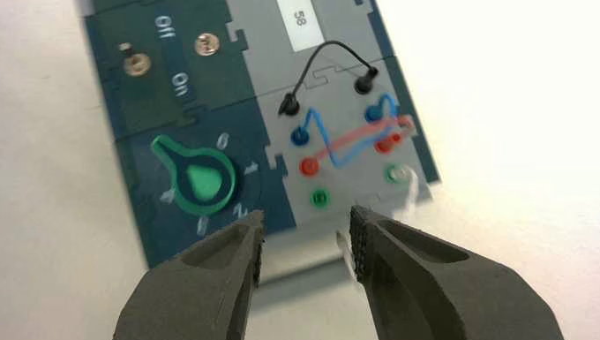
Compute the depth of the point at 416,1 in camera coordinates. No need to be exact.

approximately 368 millimeters

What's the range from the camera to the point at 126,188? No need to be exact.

approximately 262 millimeters

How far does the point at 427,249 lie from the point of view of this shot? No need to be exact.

approximately 99 millimeters

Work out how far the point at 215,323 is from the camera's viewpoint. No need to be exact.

approximately 71 millimeters

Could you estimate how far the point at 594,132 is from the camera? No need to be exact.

approximately 367 millimeters

